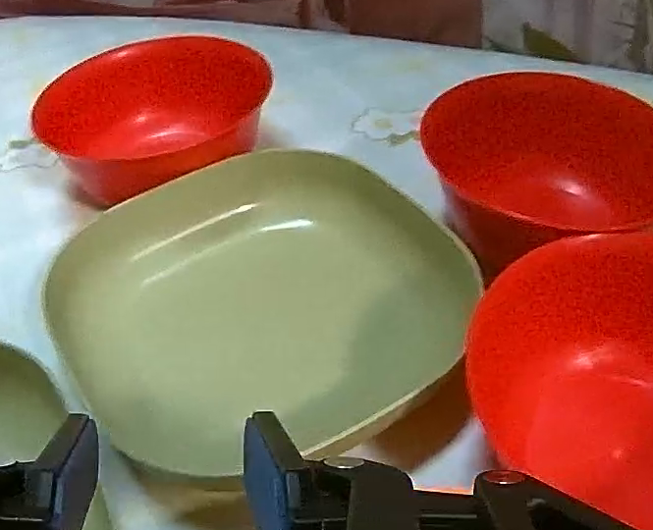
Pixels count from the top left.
Please tell me the depth of the surface at [640, 363] as seen from the camera. Answer in cm.
=> Looks like 25.0 centimeters.
The surface at [640, 363] from the surface at [544, 424], distance? Answer in cm.
=> It comes to 4.5 centimeters.
depth from camera for the surface at [369, 254]
Answer in cm.
=> The depth is 30.4 centimeters.
Next, the distance between the surface at [18, 20] and the surface at [369, 254]. Answer in cm.
=> 43.4 centimeters
Please tell me whether the surface at [544, 424] or the surface at [296, 190] is farther from the camera.
=> I think the surface at [296, 190].
need distance the surface at [454, 108] to the surface at [296, 190]
Answer in cm.
=> They're about 7.9 centimeters apart.
For this image, determine the depth of the surface at [541, 406]. Answer in cm.
=> 24.4 centimeters or so.
quick q: the surface at [18, 20] under 100 centimeters from the cam?
=> Yes
